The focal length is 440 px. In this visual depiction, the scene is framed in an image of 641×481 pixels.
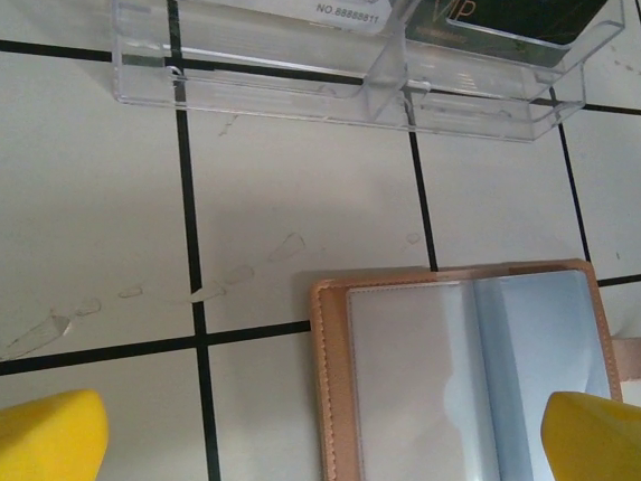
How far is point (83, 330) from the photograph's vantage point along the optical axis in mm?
133

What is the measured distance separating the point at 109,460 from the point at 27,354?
4.0 cm

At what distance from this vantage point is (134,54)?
156 millimetres

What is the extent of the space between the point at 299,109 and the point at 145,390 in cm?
11.8

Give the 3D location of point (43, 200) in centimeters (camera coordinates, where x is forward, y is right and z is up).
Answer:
(13.6, -8.6, 1.2)

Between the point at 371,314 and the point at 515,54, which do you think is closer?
the point at 371,314

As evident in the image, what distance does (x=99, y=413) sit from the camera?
91 mm

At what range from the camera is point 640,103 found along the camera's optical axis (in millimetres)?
276

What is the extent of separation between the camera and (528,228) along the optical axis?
217 millimetres

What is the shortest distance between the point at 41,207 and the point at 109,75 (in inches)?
2.00

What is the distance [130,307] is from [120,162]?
0.158ft

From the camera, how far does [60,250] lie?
135 millimetres

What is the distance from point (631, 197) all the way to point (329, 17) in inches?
8.19

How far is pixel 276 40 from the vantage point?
0.18 m

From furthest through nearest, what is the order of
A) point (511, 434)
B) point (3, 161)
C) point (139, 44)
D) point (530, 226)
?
point (530, 226) → point (511, 434) → point (139, 44) → point (3, 161)

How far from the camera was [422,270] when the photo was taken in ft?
0.61

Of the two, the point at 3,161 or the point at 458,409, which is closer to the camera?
the point at 3,161

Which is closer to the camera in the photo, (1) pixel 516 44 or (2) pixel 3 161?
(2) pixel 3 161

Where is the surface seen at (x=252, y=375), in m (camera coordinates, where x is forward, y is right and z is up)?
(0.151, -0.023, -0.046)

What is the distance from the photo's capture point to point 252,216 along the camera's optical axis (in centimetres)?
16.2

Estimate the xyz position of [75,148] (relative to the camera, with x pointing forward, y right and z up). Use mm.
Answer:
(143, -79, 30)

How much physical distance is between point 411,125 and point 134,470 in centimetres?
16.9

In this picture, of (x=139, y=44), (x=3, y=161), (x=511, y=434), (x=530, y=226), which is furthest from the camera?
(x=530, y=226)
